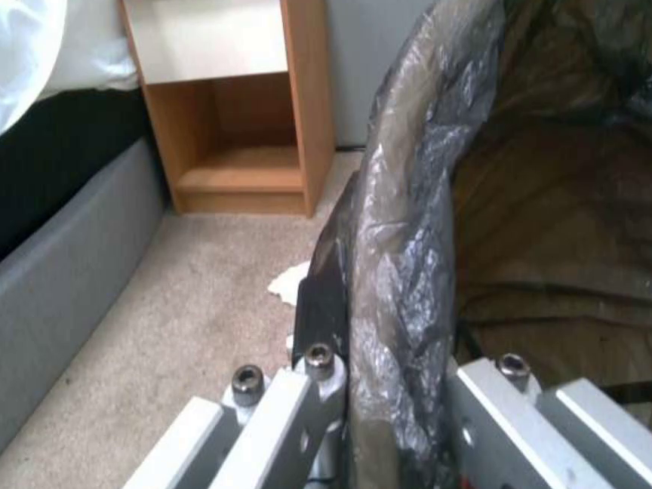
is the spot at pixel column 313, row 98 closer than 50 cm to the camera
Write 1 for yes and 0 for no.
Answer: 0
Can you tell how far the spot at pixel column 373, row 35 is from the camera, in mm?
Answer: Roughly 1031 mm
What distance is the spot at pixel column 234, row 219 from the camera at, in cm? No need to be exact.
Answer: Roughly 98 cm
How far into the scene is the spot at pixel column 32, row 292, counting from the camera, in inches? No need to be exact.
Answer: Roughly 24 in
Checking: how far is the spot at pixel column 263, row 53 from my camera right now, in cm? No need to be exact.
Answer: Roughly 78 cm
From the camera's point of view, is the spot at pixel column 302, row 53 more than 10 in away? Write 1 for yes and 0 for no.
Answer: 1
